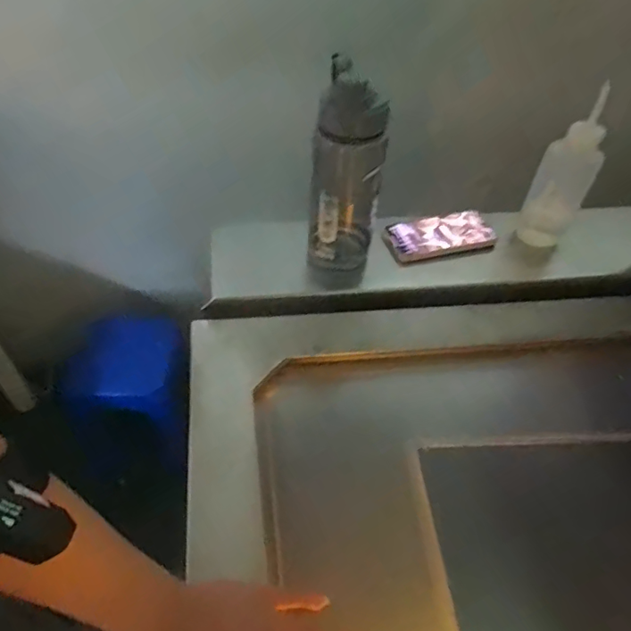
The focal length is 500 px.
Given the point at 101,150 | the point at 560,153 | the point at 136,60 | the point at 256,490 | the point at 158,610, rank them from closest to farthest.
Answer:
1. the point at 158,610
2. the point at 256,490
3. the point at 560,153
4. the point at 136,60
5. the point at 101,150

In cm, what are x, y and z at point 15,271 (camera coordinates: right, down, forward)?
(-93.9, -13.6, 152.7)

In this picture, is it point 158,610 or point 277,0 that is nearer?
point 158,610

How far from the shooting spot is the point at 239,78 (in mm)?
1502

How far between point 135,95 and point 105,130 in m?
0.135

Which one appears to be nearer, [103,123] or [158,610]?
[158,610]

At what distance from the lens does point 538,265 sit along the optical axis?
824mm

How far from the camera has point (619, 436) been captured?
626 mm

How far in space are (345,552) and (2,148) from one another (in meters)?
1.337

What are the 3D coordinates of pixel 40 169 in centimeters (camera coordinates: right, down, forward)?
(-78.3, -41.5, 140.7)

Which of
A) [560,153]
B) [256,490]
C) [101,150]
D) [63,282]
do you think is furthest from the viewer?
[63,282]

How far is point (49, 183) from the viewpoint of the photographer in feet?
4.742

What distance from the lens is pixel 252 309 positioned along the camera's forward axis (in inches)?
26.65

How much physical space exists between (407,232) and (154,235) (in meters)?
1.120

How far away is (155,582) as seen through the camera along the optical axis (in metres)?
0.371

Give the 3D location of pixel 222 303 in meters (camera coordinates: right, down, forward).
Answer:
(-0.127, -0.016, 0.673)

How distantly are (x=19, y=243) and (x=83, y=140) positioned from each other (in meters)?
0.380

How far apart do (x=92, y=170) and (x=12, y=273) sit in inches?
16.26

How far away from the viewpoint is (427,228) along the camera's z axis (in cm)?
78.4

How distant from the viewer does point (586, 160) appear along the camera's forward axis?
70.9 cm

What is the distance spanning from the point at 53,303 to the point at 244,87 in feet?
3.004

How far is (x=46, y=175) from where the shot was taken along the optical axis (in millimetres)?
1426

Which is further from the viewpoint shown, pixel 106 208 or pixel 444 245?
pixel 106 208
